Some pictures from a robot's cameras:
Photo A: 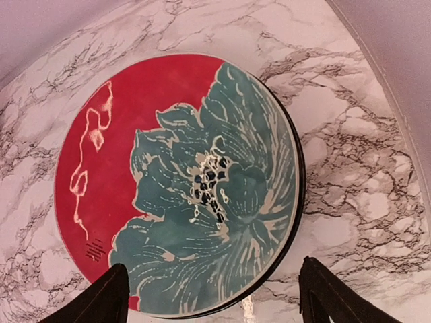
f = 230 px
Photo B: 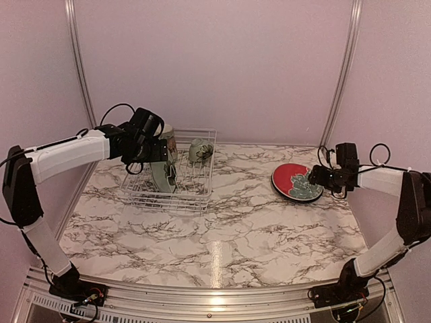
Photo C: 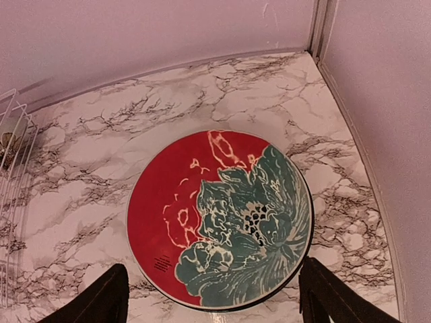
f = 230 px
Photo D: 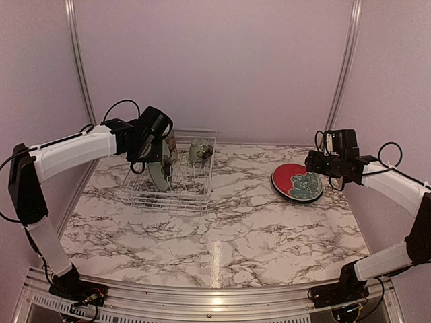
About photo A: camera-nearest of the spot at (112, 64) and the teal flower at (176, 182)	teal flower at (176, 182)
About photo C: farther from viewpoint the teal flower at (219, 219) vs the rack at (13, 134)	rack
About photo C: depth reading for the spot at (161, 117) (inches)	14.6
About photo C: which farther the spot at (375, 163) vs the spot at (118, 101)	spot at (118, 101)
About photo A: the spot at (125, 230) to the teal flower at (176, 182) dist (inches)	2.3
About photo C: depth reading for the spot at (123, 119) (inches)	15.1
